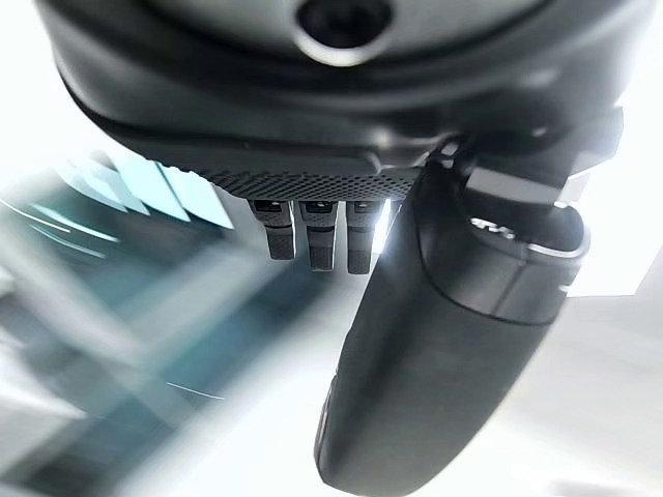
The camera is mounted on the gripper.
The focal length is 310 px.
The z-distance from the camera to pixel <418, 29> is 1.6 inches.
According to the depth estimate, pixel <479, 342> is 2.4 inches from the camera.
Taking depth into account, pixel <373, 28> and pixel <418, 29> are 0.2 inches apart.
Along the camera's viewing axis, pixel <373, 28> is 1.6 inches out.
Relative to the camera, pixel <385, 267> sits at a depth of 2.7 inches.
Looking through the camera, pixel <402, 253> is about 2.5 inches away.
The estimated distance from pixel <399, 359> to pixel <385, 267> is 0.8 inches.
